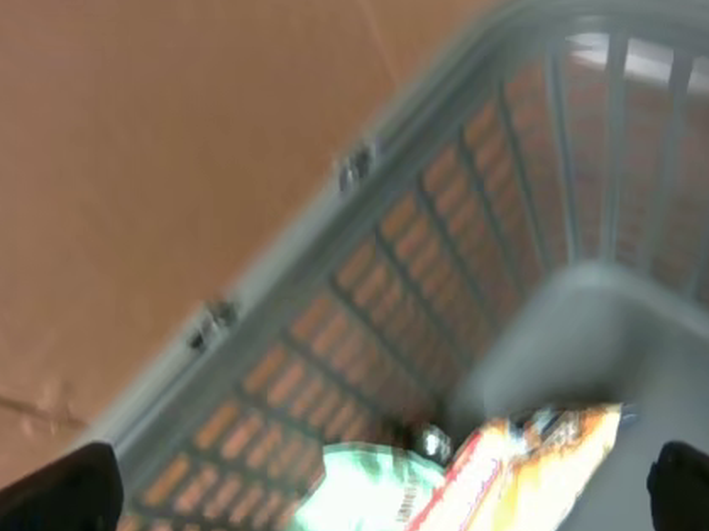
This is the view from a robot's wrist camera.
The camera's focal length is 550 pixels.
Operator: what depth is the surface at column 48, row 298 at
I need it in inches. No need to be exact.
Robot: Its depth is about 15in.
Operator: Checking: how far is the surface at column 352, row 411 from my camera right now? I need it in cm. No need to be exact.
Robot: Roughly 35cm from the viewpoint.
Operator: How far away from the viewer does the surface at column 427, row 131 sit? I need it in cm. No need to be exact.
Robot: About 28cm.
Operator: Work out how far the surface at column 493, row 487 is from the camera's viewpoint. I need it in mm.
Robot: About 361mm.
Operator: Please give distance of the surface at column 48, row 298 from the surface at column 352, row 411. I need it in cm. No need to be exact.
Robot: I get 22cm.
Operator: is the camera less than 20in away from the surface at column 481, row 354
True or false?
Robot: True.
